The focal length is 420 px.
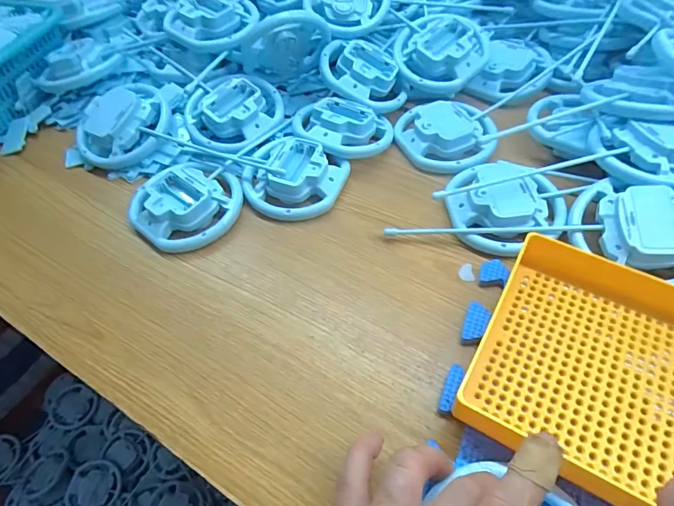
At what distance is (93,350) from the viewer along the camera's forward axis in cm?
33.0

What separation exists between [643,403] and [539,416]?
6.6 centimetres

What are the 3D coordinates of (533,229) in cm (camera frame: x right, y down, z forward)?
(16.8, -2.0, 36.2)

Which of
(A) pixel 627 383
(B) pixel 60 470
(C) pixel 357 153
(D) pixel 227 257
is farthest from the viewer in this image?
(B) pixel 60 470

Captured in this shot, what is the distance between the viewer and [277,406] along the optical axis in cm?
29.3

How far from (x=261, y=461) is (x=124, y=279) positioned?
201 millimetres

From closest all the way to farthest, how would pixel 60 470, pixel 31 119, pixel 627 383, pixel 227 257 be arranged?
pixel 627 383 < pixel 227 257 < pixel 31 119 < pixel 60 470

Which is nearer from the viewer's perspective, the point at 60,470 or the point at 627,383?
the point at 627,383

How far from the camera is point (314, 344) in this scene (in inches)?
12.67

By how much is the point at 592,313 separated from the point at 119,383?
35.1cm

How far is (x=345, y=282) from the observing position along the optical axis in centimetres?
35.4

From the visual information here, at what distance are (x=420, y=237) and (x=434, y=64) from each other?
21.9 centimetres

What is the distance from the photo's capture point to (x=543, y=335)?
29.8 cm

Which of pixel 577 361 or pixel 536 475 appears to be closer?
pixel 536 475

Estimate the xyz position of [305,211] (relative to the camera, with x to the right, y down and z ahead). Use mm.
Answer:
(-30, -40, 401)

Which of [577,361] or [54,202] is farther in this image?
[54,202]

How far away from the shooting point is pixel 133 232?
1.335 ft

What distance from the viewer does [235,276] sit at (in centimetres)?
36.7

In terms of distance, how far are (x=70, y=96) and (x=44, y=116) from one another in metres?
0.041

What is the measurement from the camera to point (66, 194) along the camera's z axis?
453 millimetres

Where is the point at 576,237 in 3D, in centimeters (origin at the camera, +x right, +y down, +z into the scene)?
(19.9, -1.3, 35.2)

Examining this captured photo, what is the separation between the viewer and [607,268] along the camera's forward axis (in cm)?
30.4

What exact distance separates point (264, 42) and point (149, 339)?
1.102 ft
